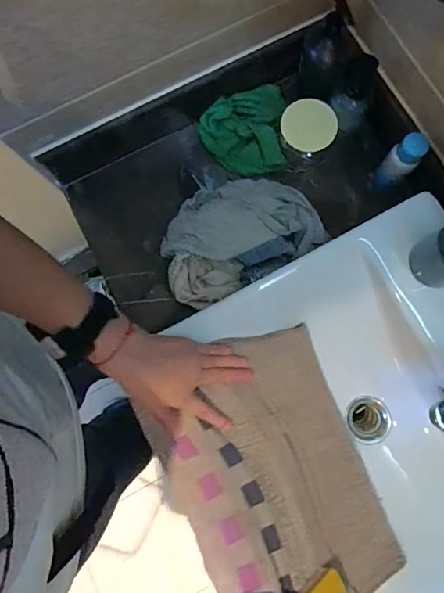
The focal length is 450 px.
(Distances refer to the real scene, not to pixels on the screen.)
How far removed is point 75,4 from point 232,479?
0.555 metres

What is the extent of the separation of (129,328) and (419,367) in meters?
0.406

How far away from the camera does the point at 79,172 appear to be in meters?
0.728

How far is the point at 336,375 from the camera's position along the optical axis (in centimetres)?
66.4

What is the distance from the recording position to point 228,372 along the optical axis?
1.925ft

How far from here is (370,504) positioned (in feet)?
2.045

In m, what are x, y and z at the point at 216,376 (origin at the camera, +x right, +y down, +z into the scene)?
(-0.007, 0.094, 0.574)

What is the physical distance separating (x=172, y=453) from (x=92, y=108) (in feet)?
1.513

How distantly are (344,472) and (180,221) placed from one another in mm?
413

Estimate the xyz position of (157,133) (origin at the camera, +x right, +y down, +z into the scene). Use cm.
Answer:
(-10.8, -27.4, 72.8)

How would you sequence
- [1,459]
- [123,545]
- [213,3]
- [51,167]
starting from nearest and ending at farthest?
[1,459] → [213,3] → [51,167] → [123,545]

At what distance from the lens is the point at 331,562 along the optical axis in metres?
0.582

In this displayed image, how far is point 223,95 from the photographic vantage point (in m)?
0.712

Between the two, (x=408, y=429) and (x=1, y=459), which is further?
(x=408, y=429)

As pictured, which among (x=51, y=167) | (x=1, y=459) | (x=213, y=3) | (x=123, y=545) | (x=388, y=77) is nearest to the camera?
(x=1, y=459)

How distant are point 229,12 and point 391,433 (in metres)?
0.619

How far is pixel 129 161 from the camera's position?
75.1 centimetres

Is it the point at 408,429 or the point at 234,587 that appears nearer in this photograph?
the point at 234,587

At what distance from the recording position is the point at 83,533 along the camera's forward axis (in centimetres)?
49.3

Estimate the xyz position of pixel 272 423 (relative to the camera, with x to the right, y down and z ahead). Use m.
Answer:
(0.066, 0.160, 0.613)

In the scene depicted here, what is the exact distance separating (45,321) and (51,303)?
0.82 inches

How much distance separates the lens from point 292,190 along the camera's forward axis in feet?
2.319

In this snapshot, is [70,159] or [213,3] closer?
[213,3]
